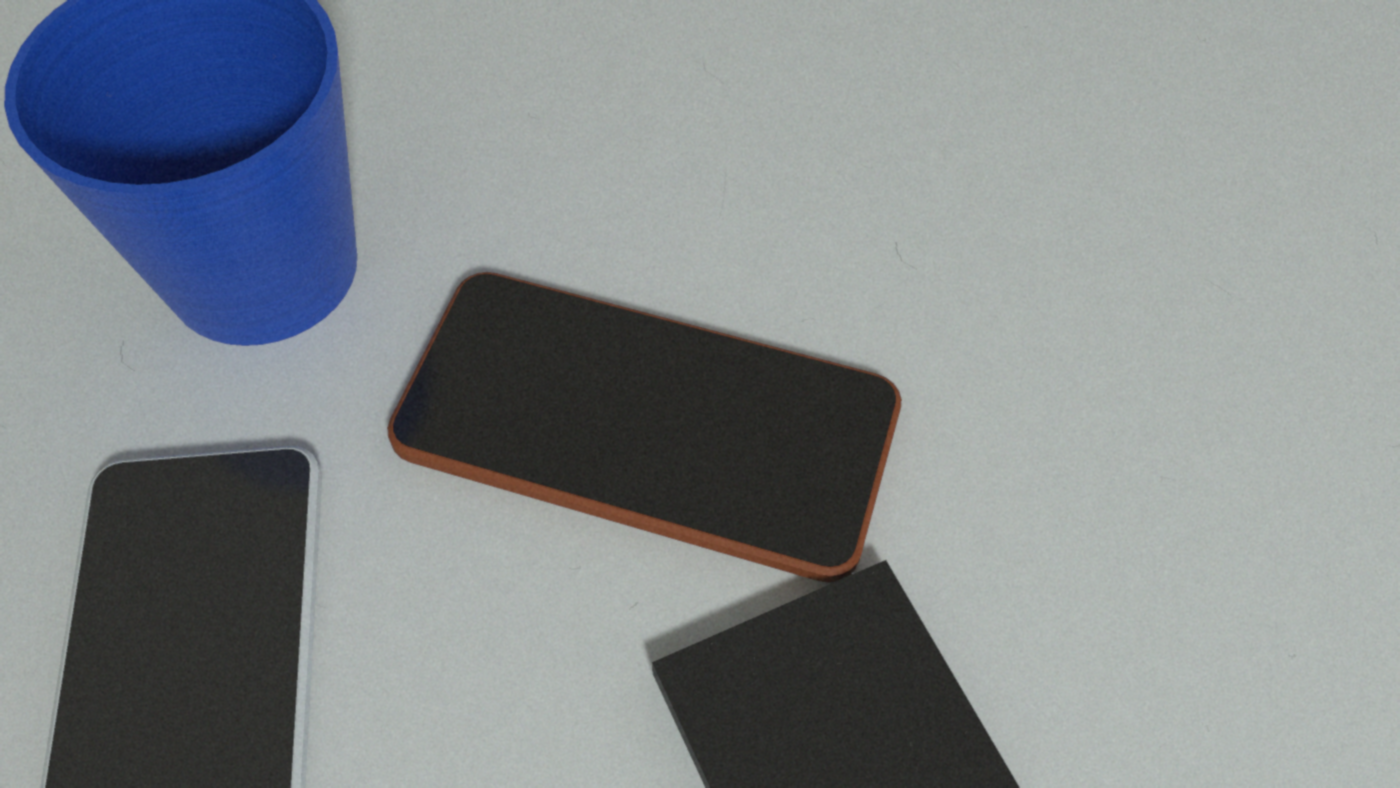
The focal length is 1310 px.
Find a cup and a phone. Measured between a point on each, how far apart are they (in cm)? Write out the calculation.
Cup: at (192, 120), depth ≈ 42.7 cm
Phone: at (651, 424), depth ≈ 40.5 cm
Offset across the image ≈ 17.9 cm
Depth offset = 42.7 − 40.5 = 2.2 cm
Distance = √(offset across the image² + depth offset²) = √(17.9² + 2.2²) = 18.0 cm
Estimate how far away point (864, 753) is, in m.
0.35
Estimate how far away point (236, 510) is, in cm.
38.8
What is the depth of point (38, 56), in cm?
37.4
